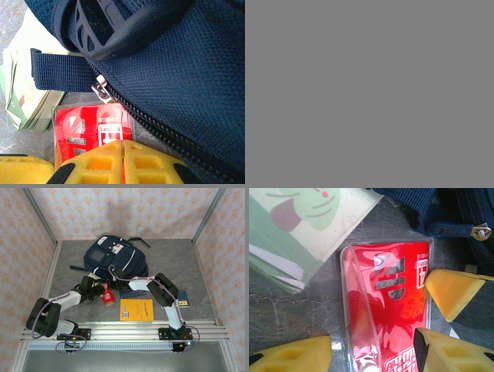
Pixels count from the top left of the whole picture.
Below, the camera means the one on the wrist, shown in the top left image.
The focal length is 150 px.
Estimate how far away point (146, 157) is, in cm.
7.1
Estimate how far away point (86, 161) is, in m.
0.066
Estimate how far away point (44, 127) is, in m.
0.150
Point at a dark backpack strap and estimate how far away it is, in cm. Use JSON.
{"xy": [57, 71], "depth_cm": 9.6}
